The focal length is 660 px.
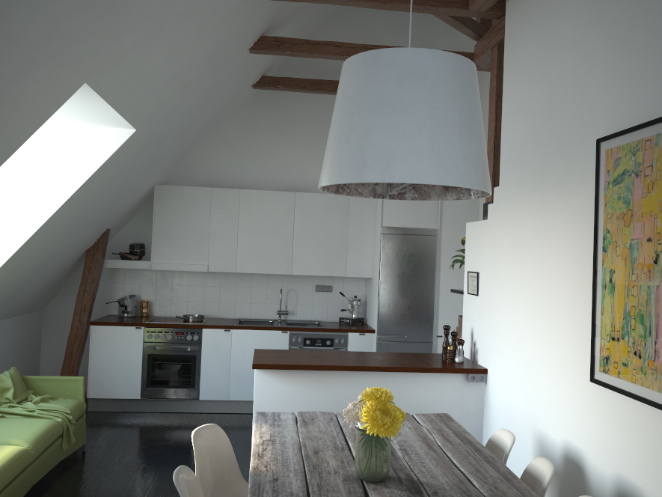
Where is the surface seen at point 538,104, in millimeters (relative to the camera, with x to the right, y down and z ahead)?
(1272, -884, 4033)

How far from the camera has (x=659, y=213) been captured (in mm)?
2668

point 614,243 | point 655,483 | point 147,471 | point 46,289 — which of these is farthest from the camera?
point 46,289

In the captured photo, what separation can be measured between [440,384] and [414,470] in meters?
1.99

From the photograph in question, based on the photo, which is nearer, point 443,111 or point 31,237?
point 443,111

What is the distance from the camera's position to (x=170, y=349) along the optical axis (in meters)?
6.80

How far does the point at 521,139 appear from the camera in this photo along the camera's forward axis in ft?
14.0

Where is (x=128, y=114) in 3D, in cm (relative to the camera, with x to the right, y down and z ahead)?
(-143, -94, 469)

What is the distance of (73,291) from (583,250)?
5.87 meters

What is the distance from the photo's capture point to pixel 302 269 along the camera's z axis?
726cm

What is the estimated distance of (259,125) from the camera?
769 cm

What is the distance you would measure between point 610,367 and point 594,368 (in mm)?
150

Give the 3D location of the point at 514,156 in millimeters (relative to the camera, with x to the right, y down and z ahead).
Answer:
(1226, -613, 4401)

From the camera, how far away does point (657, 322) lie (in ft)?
8.71

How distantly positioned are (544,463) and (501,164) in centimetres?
229

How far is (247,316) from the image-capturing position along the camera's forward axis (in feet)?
25.1

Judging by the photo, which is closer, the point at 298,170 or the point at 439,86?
the point at 439,86

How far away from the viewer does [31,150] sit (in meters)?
5.06

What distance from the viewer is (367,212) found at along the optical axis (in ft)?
24.0

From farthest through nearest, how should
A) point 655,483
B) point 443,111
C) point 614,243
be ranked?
point 614,243 → point 655,483 → point 443,111

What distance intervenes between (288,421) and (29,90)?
2.13m

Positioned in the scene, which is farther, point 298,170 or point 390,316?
point 298,170

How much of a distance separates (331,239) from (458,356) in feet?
8.76
